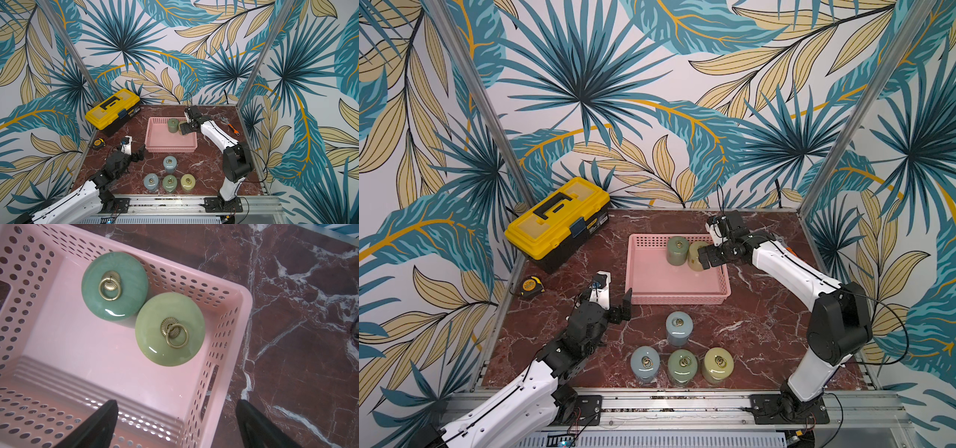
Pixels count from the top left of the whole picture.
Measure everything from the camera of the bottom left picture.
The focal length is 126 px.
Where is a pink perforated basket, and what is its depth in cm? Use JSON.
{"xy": [243, 299], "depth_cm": 15.1}
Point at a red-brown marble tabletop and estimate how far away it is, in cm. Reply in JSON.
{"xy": [291, 340], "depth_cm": 22.9}
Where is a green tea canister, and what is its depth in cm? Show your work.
Pixel: (114, 305)
Edge pixels: (84, 302), (145, 271)
Size in the image = √((145 - 84)² + (302 - 271)²) = 68 px
Actual size ≈ 7.9 cm
Distance from the camera = focal length · actual size / size in the image = 126 · 7.9 / 68 = 14.6 cm
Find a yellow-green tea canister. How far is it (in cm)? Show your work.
Pixel: (155, 344)
Edge pixels: (170, 292), (170, 366)
Size in the image = 366 - 292 = 74 px
Actual size ≈ 7.9 cm
Distance from the camera = focal length · actual size / size in the image = 126 · 7.9 / 74 = 13.5 cm
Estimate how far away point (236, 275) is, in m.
0.240
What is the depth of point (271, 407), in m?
0.219
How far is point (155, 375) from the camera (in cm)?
22.3
